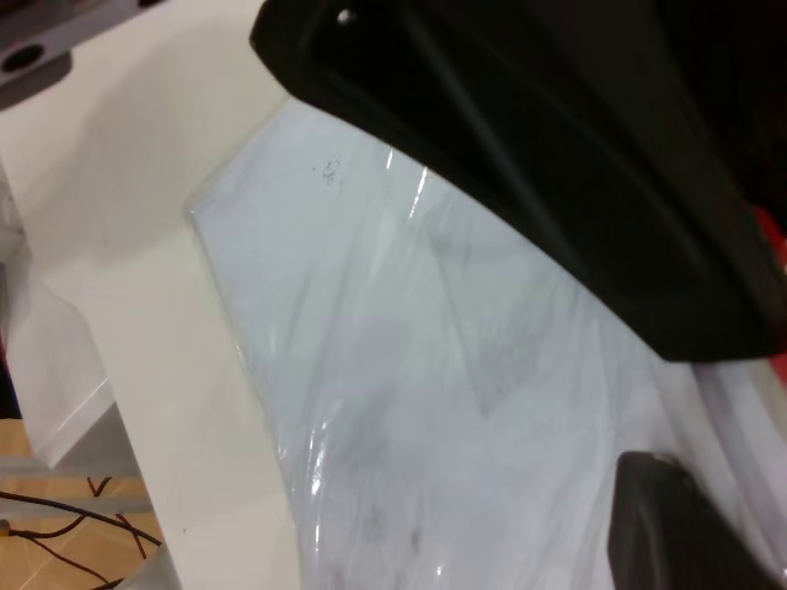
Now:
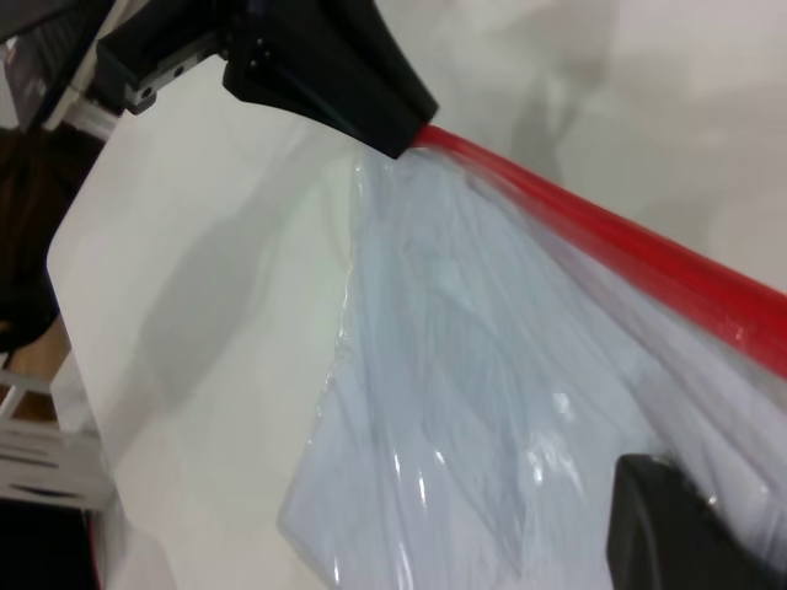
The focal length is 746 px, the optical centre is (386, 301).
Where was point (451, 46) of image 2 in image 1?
out of view
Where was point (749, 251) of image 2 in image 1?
out of view
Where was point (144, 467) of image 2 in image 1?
[71, 228]
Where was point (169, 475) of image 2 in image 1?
[103, 241]
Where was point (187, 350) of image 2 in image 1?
[130, 94]
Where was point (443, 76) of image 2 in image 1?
out of view
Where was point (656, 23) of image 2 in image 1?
out of view
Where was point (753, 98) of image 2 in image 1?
out of view
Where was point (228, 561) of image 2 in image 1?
[175, 347]
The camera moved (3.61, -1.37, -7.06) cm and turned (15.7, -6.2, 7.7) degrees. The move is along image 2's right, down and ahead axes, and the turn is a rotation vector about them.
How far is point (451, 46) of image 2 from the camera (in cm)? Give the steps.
Match in image 1: out of view, so can't triangulate
Depth by eye: about 41.6 cm
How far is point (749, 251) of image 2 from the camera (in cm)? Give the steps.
Match in image 1: out of view, so can't triangulate
Depth by eye: about 26.8 cm
